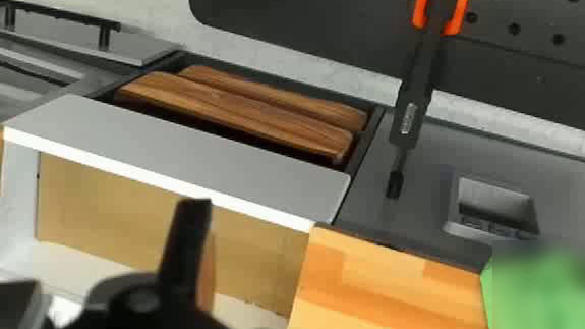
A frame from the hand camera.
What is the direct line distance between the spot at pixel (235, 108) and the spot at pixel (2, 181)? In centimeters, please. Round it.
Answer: 30
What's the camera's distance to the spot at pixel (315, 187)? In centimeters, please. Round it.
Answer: 76
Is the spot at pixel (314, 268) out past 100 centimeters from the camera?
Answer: no
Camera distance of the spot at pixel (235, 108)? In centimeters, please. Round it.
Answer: 95
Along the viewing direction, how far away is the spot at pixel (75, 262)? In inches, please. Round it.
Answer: 33
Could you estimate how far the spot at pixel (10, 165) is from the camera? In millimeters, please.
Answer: 770
